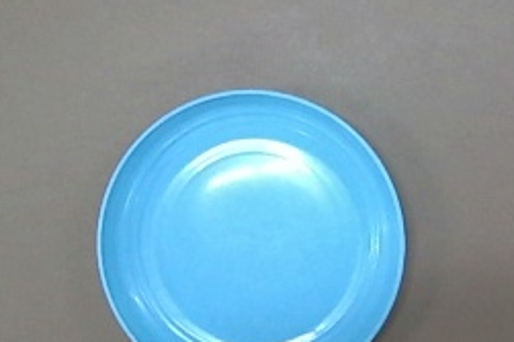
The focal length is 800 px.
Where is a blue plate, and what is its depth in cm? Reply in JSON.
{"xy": [250, 242], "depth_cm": 52.5}
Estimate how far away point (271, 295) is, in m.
0.52
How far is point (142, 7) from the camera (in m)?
0.53
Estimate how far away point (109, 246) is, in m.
0.51
